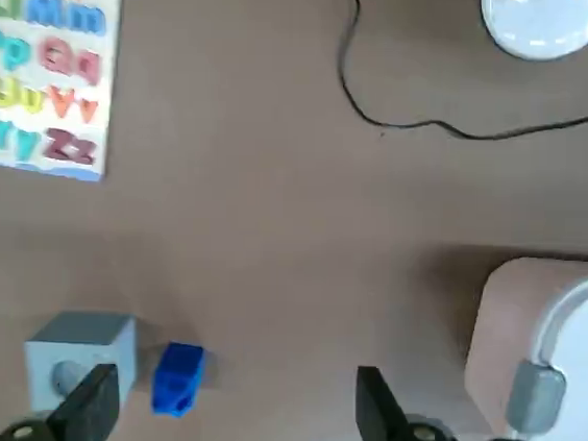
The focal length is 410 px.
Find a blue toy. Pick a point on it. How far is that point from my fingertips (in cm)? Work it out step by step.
Where the fingertips would meet: pixel (239, 371), depth ~ 15.6 cm
Blue toy: pixel (176, 377), depth ~ 44.4 cm
Forward = object depth - fingertip depth = 44.4 - 15.6 = 28.8 cm
Right of the fingertips ~ -8.5 cm
Down from the fingertips ~ 10.1 cm
Total distance = sqrt(forward**2 + right**2 + down**2) = sqrt(28.8**2 + (-8.5)**2 + 10.1**2) = 31.7 cm
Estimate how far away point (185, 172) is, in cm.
46.1
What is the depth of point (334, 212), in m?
0.471
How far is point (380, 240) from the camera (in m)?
0.479
